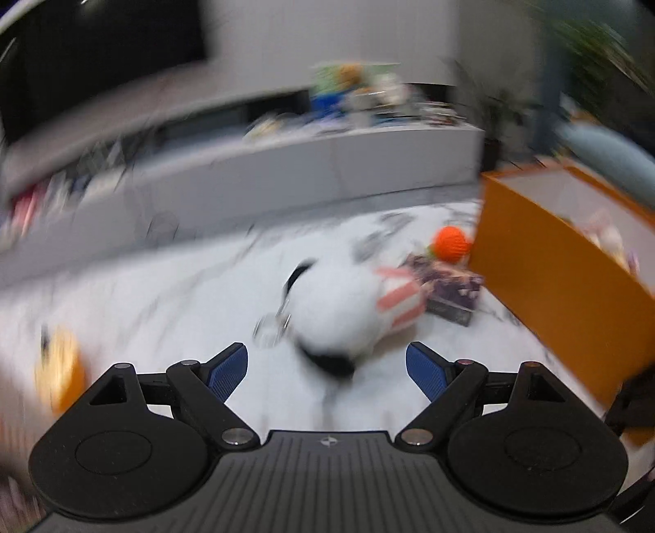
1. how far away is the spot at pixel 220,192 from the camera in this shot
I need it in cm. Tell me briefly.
The z-distance from the camera to the spot at pixel 220,192 is 112.7 centimetres.
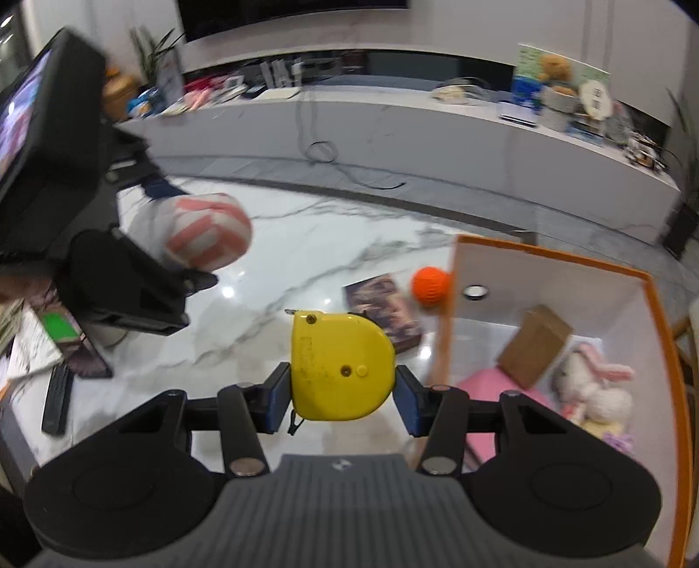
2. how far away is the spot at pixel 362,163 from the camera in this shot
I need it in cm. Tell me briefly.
The z-distance from the camera to the spot at pixel 362,163 is 128.7 centimetres.
